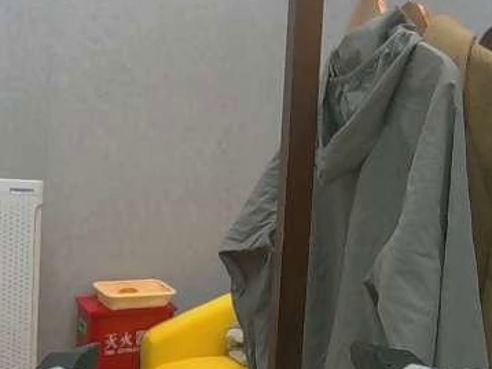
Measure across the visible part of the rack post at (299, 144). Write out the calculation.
Actual span: about 4.3 cm
Edge pixels: (280, 143), (314, 145)
Span in the image = sqrt((314 - 280)^2 + (145 - 143)^2) = 34 px
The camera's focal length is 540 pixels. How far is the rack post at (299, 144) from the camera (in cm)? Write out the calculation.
Distance = focal length * actual span / span in the image = 540 * 4.3 / 34 = 68.3 cm
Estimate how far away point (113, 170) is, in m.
2.163
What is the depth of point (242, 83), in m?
2.391
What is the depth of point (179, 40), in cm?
223.0
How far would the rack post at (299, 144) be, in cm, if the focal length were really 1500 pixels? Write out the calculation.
Distance = focal length * actual span / span in the image = 1500 * 4.3 / 34 = 189.7 cm
